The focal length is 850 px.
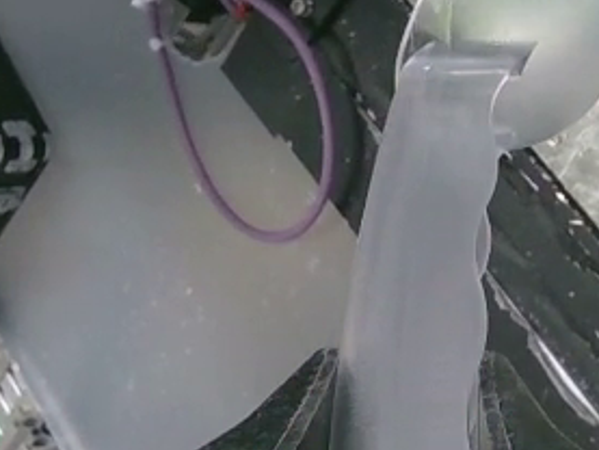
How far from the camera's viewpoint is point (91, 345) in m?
0.717

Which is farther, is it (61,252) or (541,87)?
(61,252)

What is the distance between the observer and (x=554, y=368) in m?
0.434

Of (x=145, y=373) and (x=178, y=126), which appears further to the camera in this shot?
(x=145, y=373)

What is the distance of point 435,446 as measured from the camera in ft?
0.395

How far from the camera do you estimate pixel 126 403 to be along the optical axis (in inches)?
27.37

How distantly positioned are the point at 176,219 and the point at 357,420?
20.15 inches

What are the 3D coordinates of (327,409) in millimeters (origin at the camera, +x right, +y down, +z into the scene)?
(4, 26, 119)

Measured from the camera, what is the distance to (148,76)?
2.064 feet

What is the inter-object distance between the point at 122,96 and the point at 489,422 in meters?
0.579

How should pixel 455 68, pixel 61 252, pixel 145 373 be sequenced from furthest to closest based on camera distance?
pixel 61 252, pixel 145 373, pixel 455 68

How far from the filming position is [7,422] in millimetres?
819

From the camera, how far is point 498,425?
10.2 centimetres

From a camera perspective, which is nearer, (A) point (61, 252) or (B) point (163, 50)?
(B) point (163, 50)

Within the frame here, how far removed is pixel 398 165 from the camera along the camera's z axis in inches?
5.99

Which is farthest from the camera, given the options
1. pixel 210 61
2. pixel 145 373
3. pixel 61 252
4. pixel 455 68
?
pixel 61 252

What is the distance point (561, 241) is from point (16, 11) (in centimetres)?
49.8

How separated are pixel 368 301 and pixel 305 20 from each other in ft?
1.337

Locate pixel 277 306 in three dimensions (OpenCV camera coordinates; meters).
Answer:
(-0.013, 0.054, 0.569)

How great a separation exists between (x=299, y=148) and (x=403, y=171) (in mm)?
390

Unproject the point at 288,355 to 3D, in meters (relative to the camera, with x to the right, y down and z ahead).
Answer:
(-0.006, 0.086, 0.567)

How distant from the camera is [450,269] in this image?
5.40 inches

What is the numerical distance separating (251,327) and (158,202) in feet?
0.392
